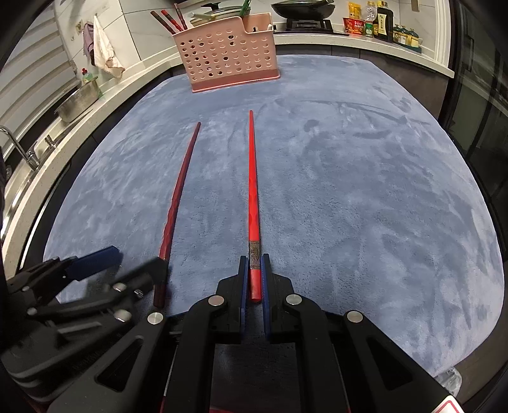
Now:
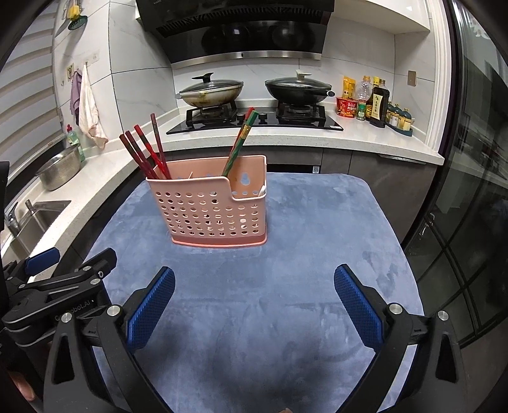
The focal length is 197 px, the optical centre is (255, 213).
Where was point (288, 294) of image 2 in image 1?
[303, 96]
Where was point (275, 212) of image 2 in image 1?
[286, 67]
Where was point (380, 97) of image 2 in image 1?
[384, 15]
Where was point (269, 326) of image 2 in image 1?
[286, 112]
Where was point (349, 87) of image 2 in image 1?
[355, 10]
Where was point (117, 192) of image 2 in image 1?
[138, 94]
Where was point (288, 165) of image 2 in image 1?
hidden
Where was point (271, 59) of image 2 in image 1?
out of view
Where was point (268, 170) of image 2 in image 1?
hidden
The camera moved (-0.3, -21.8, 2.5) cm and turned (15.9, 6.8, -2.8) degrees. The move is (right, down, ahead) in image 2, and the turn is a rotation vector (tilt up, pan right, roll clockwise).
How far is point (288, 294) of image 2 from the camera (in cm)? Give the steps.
In image 1: (303, 96)
Lens distortion: too large to triangulate
Depth by eye ≈ 27.7 cm
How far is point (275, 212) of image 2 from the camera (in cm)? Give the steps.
In image 1: (286, 67)
Lens distortion: too large to triangulate
Depth by eye ≈ 41.6 cm
